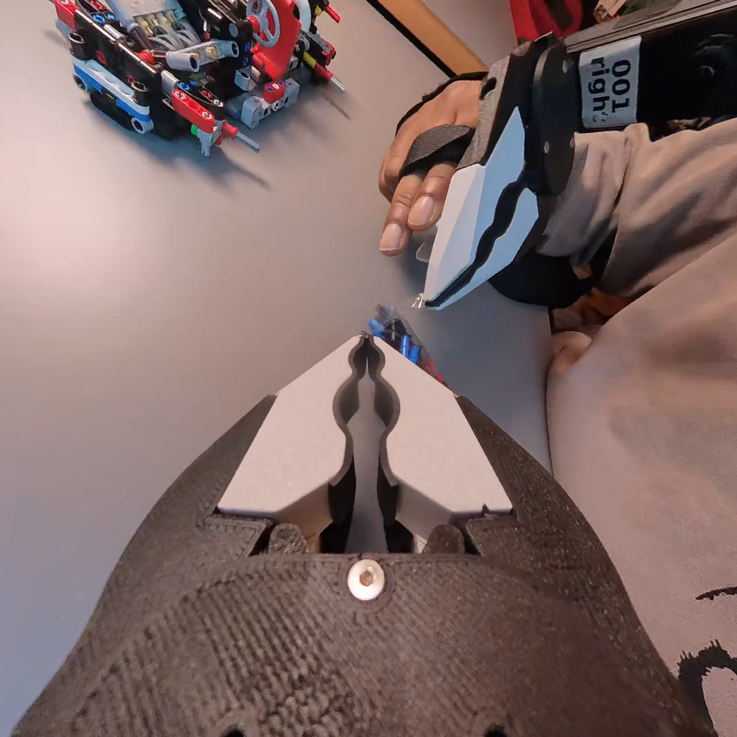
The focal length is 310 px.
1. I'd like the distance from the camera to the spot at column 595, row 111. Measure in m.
0.180
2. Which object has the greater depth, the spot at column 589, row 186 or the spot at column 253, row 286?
spot at column 589, row 186
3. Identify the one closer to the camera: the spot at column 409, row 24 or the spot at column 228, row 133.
spot at column 228, row 133
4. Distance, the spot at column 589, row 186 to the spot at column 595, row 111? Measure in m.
0.172
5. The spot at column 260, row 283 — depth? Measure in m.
0.188
